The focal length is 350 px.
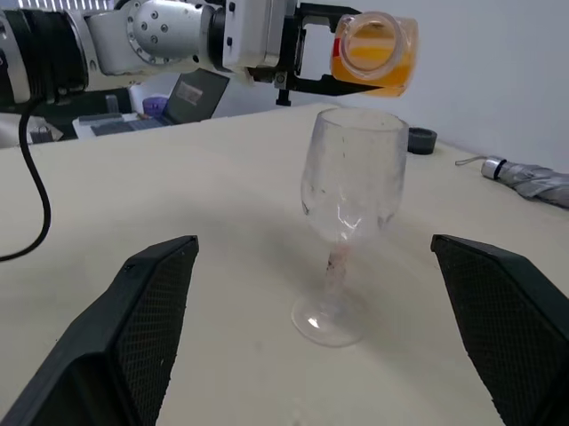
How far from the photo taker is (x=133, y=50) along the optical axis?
0.976ft

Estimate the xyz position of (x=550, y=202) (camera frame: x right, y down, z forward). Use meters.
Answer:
(0.402, -0.014, 0.515)

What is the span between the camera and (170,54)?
30.2 centimetres

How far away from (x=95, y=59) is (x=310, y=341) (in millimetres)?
297

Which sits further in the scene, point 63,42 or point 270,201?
point 270,201

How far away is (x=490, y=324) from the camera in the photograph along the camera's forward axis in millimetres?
77

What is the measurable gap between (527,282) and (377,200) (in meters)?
0.166

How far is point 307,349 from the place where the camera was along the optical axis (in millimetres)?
279

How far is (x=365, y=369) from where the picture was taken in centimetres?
26.5

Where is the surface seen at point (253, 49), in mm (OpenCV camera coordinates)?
(-17, -110, 234)

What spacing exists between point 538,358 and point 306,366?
0.224 meters

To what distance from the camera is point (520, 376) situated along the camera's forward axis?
0.219 feet

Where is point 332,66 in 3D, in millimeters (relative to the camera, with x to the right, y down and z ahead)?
(40, -110, 262)

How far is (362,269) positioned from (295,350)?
0.125m

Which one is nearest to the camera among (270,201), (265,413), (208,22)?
(265,413)

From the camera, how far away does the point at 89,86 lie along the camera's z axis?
0.303m

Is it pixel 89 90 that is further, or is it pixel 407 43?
pixel 89 90

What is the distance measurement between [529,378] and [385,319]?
25.5cm

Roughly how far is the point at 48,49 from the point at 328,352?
1.060 ft

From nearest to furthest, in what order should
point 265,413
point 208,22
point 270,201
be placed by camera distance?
point 265,413
point 208,22
point 270,201

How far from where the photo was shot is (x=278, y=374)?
0.259 m

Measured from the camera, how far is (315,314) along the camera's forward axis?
0.310m
